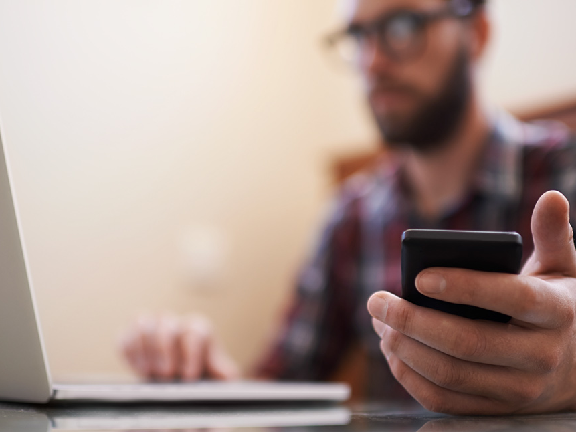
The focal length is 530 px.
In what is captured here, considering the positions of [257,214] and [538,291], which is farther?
[257,214]

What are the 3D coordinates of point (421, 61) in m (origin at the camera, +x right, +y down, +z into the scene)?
(0.27, -0.31, 1.08)

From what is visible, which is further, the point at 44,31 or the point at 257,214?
the point at 257,214

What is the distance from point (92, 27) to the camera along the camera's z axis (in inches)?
46.1

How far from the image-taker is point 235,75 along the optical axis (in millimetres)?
1555

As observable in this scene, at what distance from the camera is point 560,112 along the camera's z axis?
3.68 ft

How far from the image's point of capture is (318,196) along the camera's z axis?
1740 millimetres

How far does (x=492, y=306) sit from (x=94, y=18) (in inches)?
45.7

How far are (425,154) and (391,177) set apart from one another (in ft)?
0.33

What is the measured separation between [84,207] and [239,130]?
543 mm

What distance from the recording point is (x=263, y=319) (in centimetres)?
152

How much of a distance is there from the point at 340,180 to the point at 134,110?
0.62m

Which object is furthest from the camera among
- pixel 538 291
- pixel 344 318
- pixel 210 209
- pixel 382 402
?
pixel 210 209

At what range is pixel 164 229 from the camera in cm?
133

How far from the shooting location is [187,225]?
138cm

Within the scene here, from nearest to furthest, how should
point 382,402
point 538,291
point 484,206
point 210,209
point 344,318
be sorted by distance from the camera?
1. point 538,291
2. point 382,402
3. point 484,206
4. point 344,318
5. point 210,209

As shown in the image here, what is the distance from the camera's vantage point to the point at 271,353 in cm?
117

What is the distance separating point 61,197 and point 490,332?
40.3 inches

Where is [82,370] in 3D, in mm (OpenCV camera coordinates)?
(-441, 332, 1109)

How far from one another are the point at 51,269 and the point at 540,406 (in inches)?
38.8

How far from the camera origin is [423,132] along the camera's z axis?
3.62 ft

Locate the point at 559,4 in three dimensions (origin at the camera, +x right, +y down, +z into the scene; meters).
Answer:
(0.59, -0.46, 1.19)

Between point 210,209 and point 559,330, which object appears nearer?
point 559,330
